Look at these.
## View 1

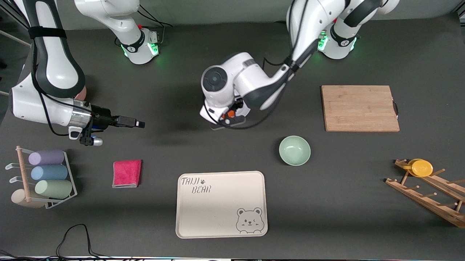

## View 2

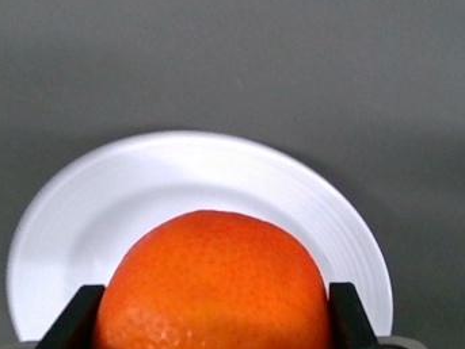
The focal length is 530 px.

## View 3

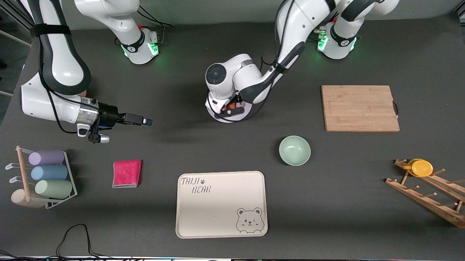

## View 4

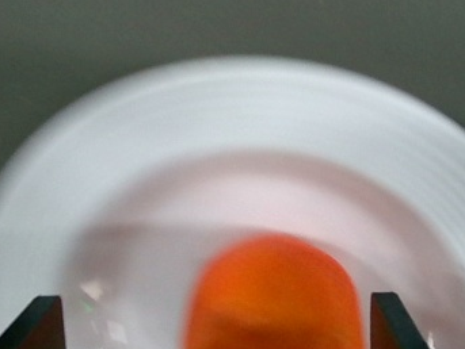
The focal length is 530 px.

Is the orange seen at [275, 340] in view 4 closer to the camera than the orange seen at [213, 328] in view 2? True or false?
false

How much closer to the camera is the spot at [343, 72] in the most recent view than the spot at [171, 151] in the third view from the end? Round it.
10 cm

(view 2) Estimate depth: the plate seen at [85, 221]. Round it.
about 31 cm

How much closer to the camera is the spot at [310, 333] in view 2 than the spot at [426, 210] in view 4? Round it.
6 cm

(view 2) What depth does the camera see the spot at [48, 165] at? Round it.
about 32 cm

